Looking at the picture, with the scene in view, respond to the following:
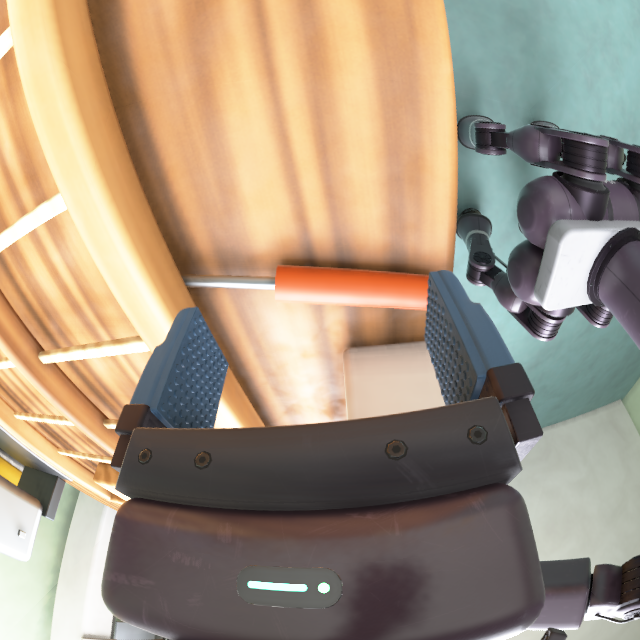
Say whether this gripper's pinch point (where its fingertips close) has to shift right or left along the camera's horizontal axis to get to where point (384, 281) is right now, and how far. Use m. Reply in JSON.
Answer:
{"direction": "right", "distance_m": 0.049}

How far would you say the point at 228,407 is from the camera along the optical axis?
0.846 feet

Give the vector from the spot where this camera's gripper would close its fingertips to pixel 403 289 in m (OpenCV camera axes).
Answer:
(0.064, -0.024, 0.092)

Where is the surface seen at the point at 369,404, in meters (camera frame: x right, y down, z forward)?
(0.040, 0.068, 0.241)

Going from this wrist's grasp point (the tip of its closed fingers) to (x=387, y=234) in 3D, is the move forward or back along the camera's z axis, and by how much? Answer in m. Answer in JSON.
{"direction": "forward", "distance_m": 0.088}

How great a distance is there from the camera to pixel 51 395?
0.874 feet

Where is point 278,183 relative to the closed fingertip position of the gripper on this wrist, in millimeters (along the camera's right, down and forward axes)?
(-26, -93, 62)

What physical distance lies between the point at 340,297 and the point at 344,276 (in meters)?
0.016

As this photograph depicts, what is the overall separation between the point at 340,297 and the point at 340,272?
18mm

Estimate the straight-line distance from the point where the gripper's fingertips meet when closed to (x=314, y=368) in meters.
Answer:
0.193

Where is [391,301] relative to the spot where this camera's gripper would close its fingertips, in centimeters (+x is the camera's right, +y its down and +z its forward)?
(5.5, -1.5, 9.6)

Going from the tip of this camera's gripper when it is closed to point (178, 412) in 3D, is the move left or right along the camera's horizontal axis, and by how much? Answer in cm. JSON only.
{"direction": "left", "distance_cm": 4.8}

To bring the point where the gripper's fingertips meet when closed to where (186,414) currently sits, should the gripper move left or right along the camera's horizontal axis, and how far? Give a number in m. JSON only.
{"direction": "left", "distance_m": 0.047}

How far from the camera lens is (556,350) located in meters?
1.492

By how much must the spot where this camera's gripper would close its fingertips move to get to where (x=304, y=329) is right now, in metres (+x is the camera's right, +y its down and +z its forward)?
(-0.012, 0.007, 0.150)

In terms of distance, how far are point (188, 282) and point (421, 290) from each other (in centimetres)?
17.8

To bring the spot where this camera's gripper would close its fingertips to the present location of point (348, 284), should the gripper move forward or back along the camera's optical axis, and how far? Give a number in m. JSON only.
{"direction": "forward", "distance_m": 0.090}

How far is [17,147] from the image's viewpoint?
14.2 centimetres

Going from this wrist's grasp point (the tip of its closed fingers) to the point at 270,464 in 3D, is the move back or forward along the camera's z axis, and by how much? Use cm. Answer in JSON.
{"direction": "back", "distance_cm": 7.1}

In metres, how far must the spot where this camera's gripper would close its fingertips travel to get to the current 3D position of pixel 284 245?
0.113
